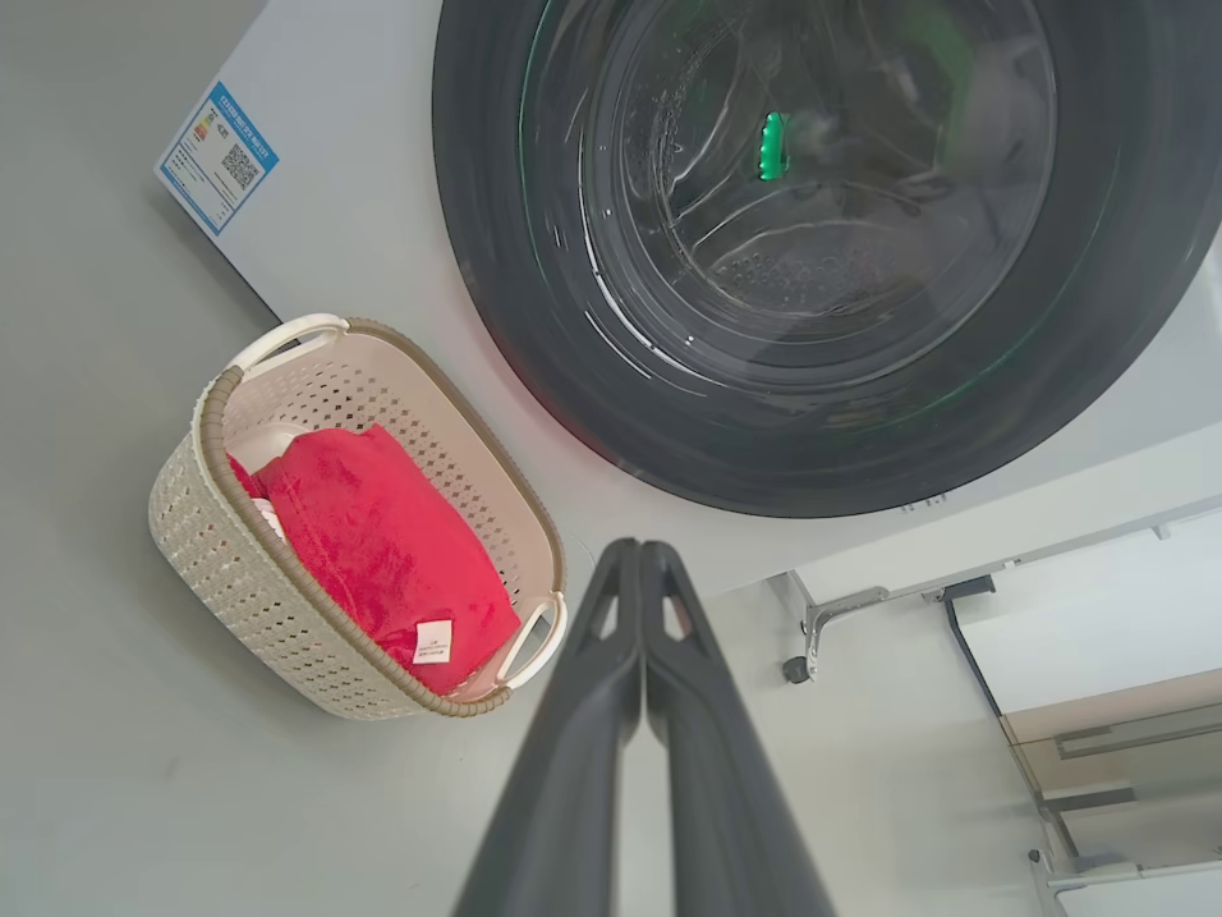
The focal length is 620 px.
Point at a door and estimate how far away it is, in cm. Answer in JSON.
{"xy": [846, 243], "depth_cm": 45.1}
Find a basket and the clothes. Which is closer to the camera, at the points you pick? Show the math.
Basket: pixel (232, 562), depth ≈ 35.3 cm
Clothes: pixel (372, 542), depth ≈ 40.4 cm
Compare the depths: 35.3 < 40.4
Closer: basket
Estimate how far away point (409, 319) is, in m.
0.502
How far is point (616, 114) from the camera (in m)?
0.425
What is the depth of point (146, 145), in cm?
48.8
